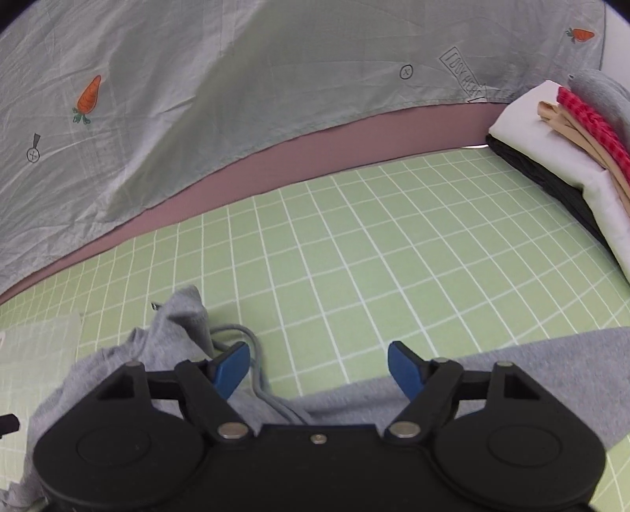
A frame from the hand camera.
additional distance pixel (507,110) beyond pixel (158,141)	5 centimeters
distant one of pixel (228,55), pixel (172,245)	Pixel (172,245)
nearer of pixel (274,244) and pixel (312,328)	Pixel (312,328)
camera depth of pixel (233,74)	29 centimeters
